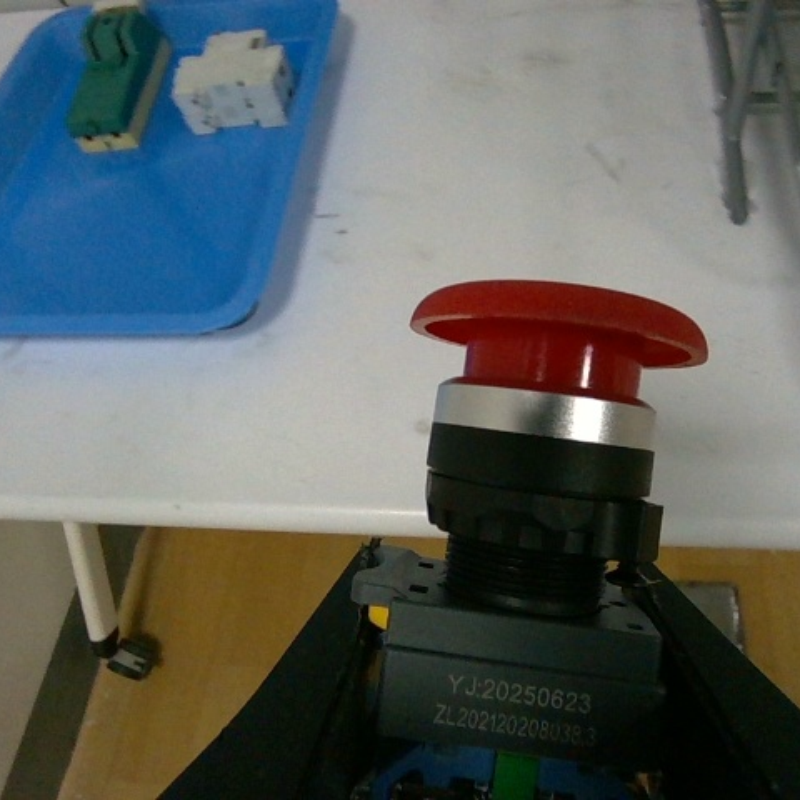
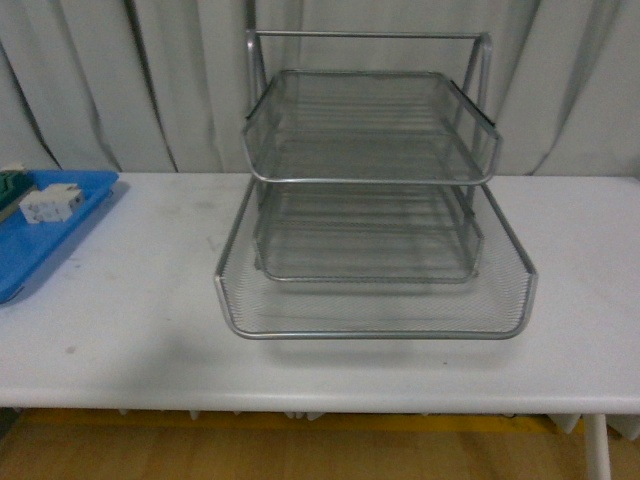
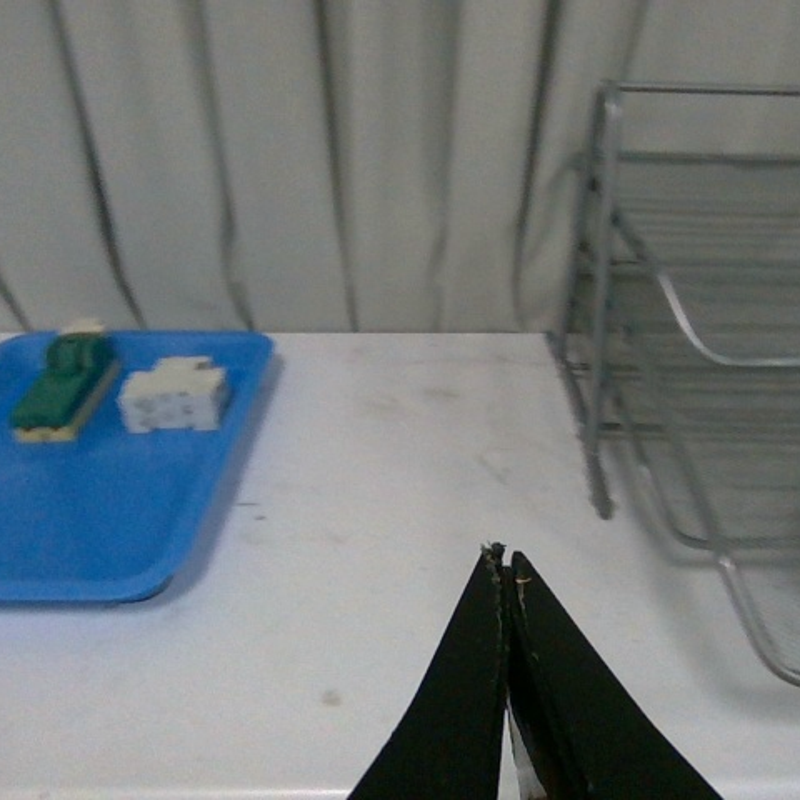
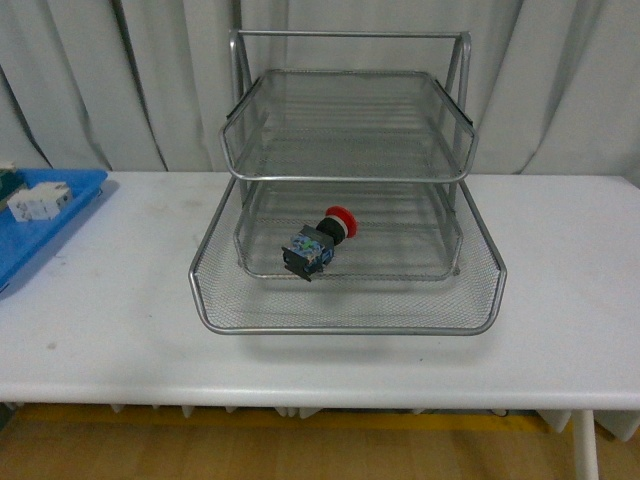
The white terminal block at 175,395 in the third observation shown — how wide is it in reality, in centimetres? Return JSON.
{"estimate_cm": 8.5}
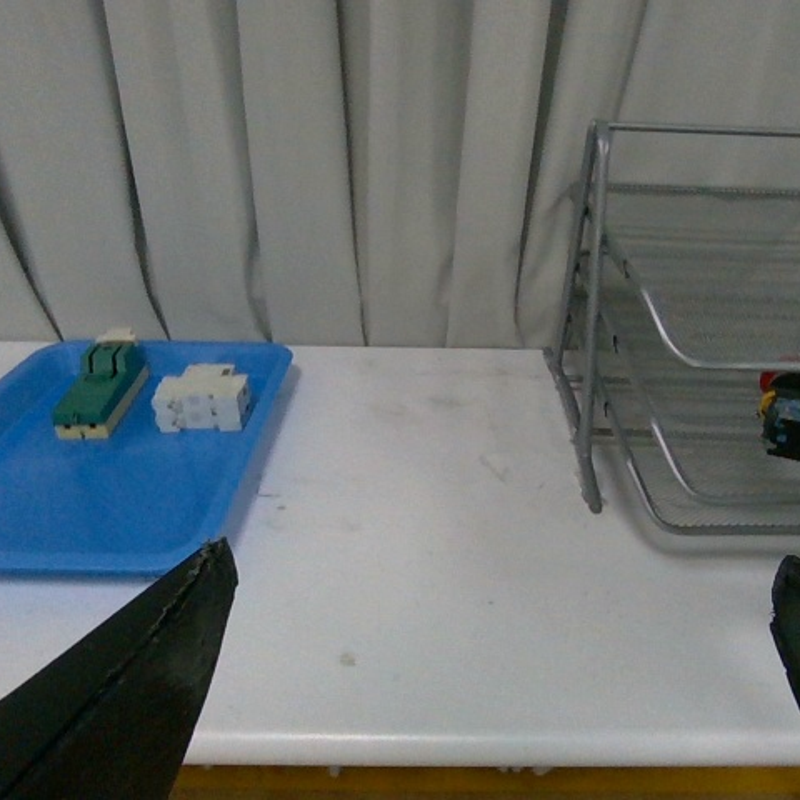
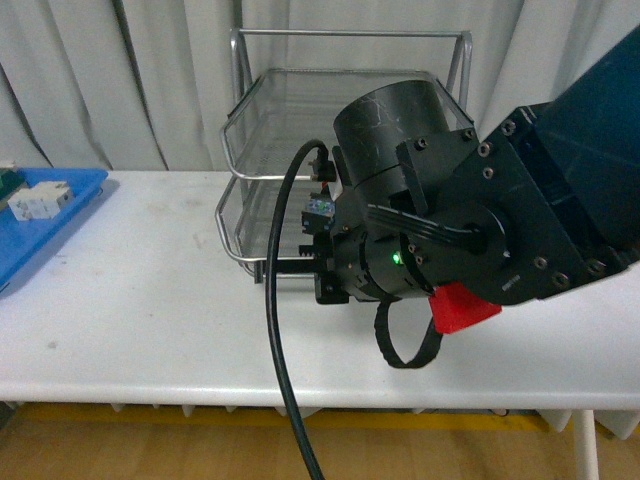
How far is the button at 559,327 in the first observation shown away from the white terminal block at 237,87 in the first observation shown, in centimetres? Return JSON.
{"estimate_cm": 48.4}
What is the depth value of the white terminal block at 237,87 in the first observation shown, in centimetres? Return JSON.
{"estimate_cm": 47.8}
